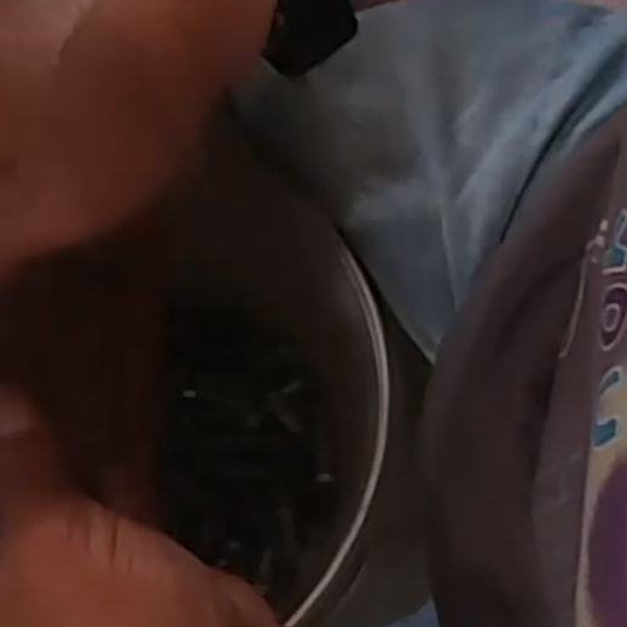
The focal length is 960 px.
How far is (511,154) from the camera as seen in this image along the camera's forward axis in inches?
15.69

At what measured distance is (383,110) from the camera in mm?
418

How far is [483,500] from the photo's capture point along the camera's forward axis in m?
0.313

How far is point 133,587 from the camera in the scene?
225 millimetres

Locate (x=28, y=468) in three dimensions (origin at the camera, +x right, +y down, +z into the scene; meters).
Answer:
(-0.076, 0.041, 0.250)

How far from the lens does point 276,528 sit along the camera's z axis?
594 millimetres

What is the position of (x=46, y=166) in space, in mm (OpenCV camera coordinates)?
(-62, -34, 223)

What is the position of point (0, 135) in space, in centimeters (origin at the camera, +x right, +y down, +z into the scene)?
(-7.1, -4.0, 21.7)

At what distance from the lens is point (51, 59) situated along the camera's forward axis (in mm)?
220

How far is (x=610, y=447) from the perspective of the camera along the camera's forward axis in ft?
0.722

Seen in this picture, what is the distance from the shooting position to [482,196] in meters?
0.401

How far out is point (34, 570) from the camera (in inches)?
8.94
